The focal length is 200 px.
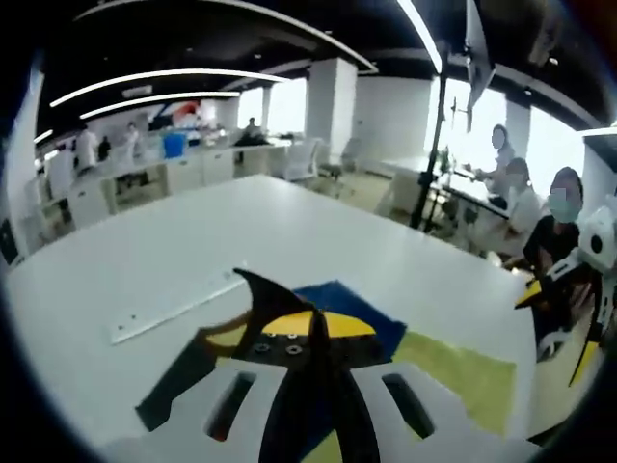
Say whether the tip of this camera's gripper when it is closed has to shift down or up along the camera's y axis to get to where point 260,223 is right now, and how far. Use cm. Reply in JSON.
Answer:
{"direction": "up", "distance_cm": 6.1}

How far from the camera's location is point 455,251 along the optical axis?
0.466 metres

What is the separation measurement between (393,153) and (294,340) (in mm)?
4664

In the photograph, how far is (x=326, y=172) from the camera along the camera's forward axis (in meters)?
3.405

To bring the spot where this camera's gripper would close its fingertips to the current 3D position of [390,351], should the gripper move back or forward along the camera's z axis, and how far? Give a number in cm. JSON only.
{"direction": "forward", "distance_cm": 9.8}

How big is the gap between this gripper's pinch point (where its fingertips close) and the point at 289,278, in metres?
0.236

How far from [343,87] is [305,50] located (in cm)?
119.9

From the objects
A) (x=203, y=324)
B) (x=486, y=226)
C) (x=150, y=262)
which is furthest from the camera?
(x=486, y=226)

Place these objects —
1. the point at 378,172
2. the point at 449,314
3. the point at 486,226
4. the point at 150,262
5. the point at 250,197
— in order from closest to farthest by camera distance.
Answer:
the point at 449,314
the point at 150,262
the point at 250,197
the point at 486,226
the point at 378,172

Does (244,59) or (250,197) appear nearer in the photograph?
(250,197)

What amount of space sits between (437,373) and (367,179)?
4297 millimetres

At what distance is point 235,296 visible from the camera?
0.298 metres

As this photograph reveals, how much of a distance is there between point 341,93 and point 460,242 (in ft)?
12.083

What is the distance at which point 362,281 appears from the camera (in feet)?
1.174

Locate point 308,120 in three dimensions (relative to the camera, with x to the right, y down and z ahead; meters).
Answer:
(-0.179, -2.409, 4.176)

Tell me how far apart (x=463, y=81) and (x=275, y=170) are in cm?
423.1

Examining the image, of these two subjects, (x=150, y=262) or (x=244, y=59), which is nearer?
(x=150, y=262)

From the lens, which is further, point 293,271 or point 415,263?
point 415,263

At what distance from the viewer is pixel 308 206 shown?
0.650 m

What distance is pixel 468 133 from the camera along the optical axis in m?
1.089

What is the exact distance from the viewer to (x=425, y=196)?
73.0 cm

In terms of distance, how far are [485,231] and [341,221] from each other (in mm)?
1506

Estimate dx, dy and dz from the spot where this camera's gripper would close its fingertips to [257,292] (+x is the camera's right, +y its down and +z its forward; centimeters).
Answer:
(-4.0, -0.3, 1.5)

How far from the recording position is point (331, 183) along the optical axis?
143.41 inches

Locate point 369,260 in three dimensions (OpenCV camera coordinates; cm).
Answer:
(11.2, 7.0, 41.6)

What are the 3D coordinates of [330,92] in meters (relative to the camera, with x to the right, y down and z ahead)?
(0.292, -2.774, 3.554)

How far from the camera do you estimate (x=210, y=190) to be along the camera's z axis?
2.402 feet
